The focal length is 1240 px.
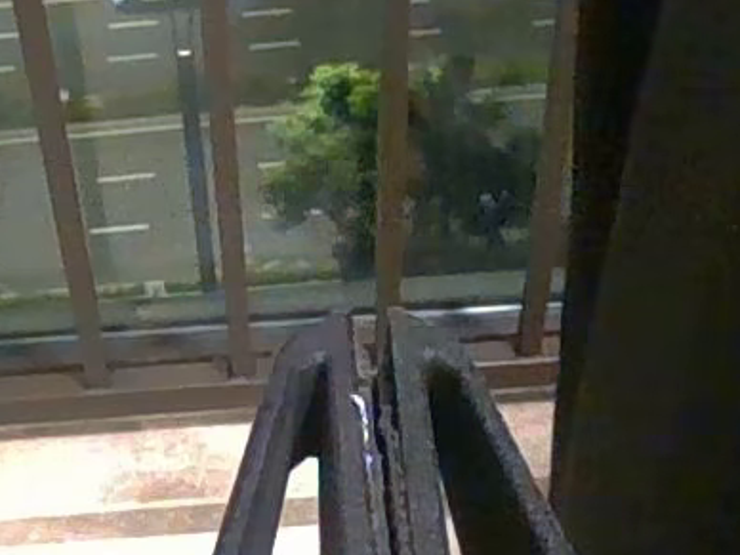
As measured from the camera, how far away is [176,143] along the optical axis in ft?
3.165

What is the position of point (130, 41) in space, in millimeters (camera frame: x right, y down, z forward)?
(-171, -168, 906)

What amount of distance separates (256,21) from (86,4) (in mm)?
120

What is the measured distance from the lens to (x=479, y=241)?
42.16 inches

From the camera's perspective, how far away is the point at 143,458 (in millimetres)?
1047

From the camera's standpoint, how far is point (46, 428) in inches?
41.53

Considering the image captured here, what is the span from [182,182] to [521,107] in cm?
26.8

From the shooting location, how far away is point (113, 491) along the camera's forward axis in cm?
101.9

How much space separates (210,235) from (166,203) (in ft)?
0.156

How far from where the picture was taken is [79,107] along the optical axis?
0.932 m

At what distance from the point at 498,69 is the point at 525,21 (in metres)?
0.041

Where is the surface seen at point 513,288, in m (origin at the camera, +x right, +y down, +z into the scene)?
(0.124, 0.012, 1.105)

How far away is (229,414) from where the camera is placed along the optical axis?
3.540 ft

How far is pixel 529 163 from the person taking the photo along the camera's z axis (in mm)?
1027

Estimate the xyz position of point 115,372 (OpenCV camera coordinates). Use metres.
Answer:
(-0.218, 0.082, 1.066)

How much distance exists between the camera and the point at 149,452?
41.37 inches
